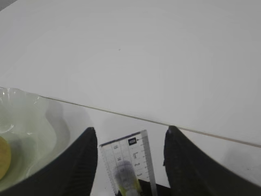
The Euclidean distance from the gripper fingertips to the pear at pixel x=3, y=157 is 234 millimeters.
